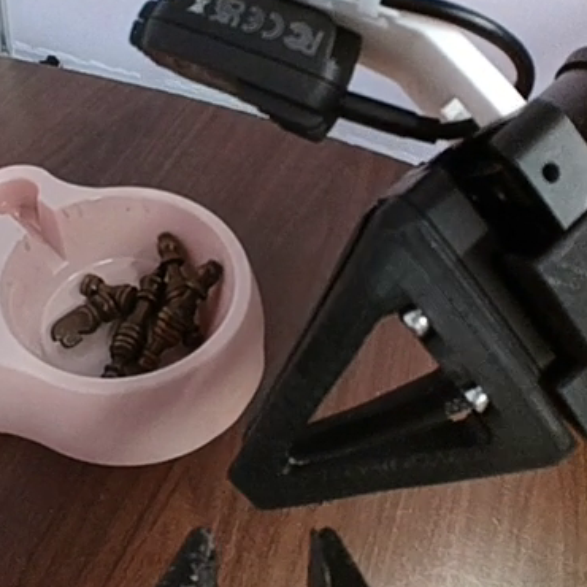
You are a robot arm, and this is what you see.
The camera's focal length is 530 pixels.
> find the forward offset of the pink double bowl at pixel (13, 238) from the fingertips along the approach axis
Around 7.5 in to go.
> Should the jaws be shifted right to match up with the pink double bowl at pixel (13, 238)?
No.
